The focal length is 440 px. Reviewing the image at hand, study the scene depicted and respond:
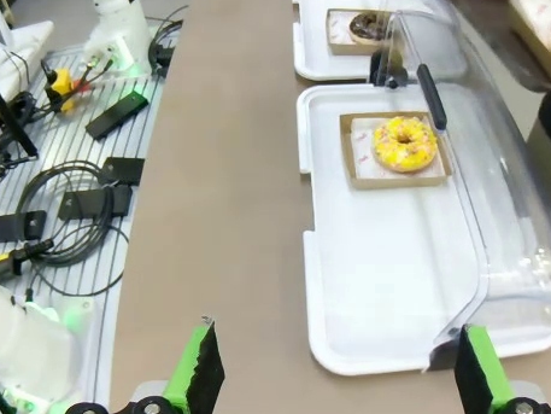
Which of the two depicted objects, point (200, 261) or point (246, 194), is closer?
point (200, 261)

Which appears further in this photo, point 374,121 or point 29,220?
point 29,220

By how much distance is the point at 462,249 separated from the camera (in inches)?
20.63

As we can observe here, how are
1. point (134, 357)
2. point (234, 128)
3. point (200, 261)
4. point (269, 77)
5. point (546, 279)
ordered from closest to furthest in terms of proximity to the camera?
1. point (546, 279)
2. point (134, 357)
3. point (200, 261)
4. point (234, 128)
5. point (269, 77)

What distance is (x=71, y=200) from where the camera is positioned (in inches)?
31.91

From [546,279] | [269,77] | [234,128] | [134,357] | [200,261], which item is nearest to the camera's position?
[546,279]

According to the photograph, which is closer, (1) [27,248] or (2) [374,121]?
(2) [374,121]

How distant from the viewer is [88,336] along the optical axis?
2.145 ft

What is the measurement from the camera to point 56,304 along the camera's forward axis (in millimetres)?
686

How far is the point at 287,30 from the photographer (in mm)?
846

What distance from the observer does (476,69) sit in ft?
1.55

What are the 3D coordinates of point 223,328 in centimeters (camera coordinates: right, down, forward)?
(-6.3, 14.2, 50.0)

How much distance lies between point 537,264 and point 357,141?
36.3 centimetres

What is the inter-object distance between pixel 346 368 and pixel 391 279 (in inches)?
5.15

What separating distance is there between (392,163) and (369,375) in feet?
0.95

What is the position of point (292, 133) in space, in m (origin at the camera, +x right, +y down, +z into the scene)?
(0.025, -0.114, 0.673)

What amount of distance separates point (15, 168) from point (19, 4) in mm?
3418

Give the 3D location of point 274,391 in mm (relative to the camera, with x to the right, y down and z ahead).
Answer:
(-4, 202, 451)

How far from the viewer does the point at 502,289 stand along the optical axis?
31.8 centimetres

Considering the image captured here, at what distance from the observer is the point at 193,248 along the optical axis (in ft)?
1.86

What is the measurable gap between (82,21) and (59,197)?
250.0cm

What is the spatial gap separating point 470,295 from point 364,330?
0.461 feet

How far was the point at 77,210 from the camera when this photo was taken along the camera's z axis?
79.4 centimetres
